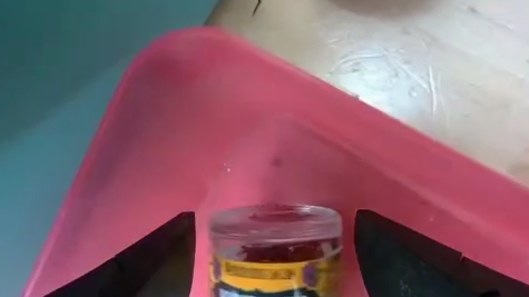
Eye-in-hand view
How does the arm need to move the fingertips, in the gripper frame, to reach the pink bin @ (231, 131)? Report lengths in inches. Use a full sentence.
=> To touch the pink bin @ (231, 131), the robot must shift its gripper 0.6 inches left, 0.8 inches up and 1.3 inches forward.
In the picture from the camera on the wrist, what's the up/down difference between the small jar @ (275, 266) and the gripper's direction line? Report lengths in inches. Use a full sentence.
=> In the wrist camera image, the vertical offset of the small jar @ (275, 266) from the gripper's pointing line is 0.1 inches down.
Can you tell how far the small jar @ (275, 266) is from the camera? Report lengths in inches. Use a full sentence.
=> In this image, the depth of the small jar @ (275, 266) is roughly 3.7 inches.
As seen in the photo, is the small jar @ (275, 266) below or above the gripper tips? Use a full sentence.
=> In the photo, the small jar @ (275, 266) is below the gripper tips.
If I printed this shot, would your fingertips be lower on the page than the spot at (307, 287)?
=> No.
